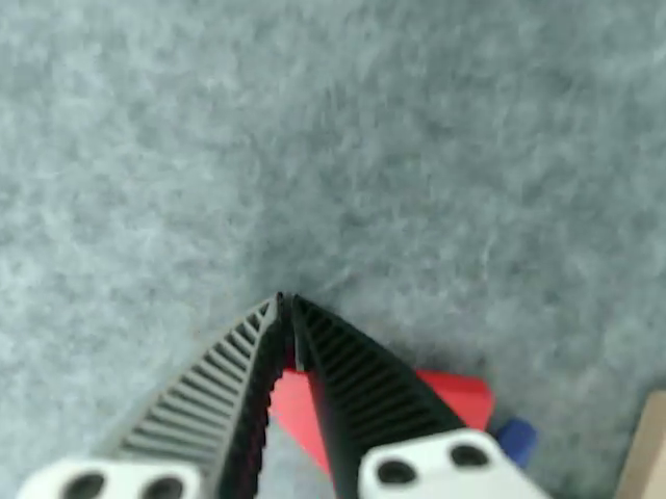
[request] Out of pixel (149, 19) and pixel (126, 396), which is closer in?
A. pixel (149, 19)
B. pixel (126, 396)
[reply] A
